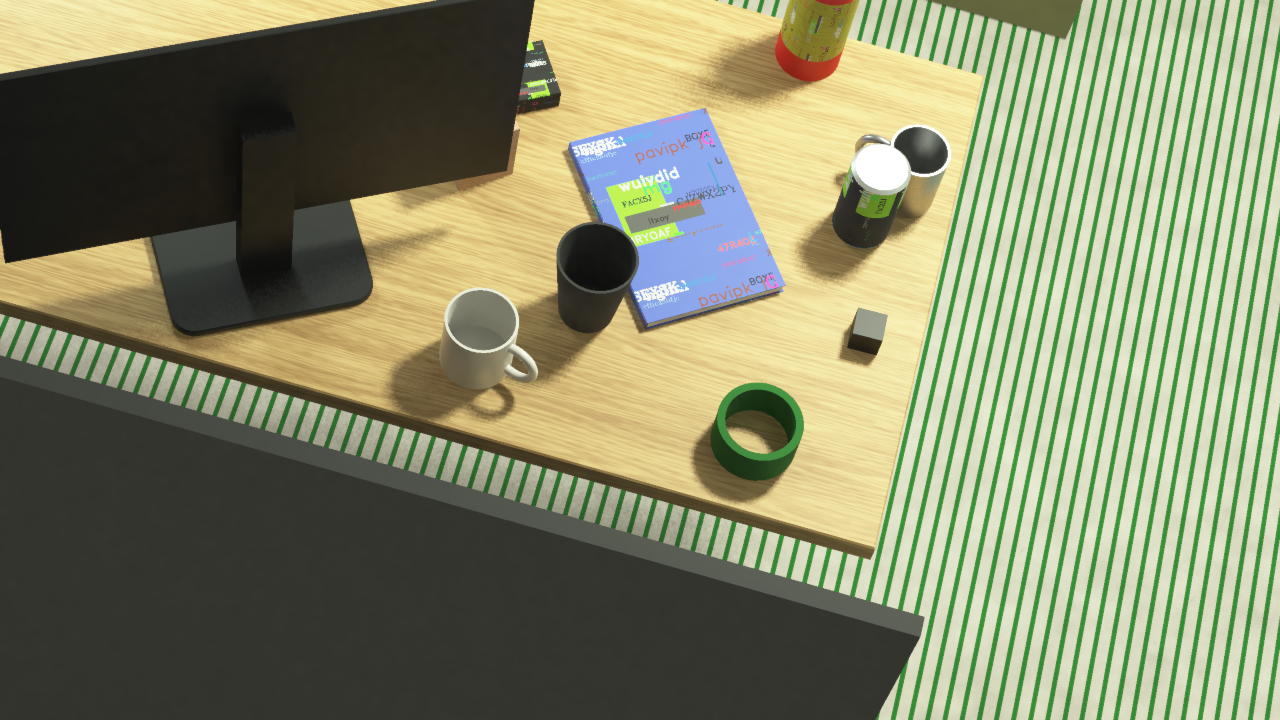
Prompt: Measure how far the monitor at pixel <258, 149> and the can at pixel <871, 195> are from each other. In cm, please.
Response: 68 centimeters

Prompt: What's the distance to the monitor at pixel <258, 149> from the camera position? In cm, please.
Response: 285 centimeters

Prompt: The spot at pixel <1023, 343> closer than the book at pixel <678, 216>? Yes or no?
Response: no

Prompt: Determine whether the spot at pixel <785, 461> is positioned at a distance of less than 500 centimeters from the camera. Yes or no?
Response: yes

Prompt: How do the spot at pixel <1220, 658> and the can at pixel <871, 195> compare, which is closer to the camera?
Response: the can at pixel <871, 195>

Prompt: Tell me the distance between the spot at pixel <921, 689> and the spot at pixel <896, 195>. In cm, please.
Response: 106 centimeters

Prompt: How far would I have to move to get from the spot at pixel <785, 461> to the book at pixel <678, 216> in a straight line? In cm, please.
Response: 32 centimeters

Prompt: Depth reading at the spot at pixel <896, 195>? In cm, please.
Response: 310 centimeters

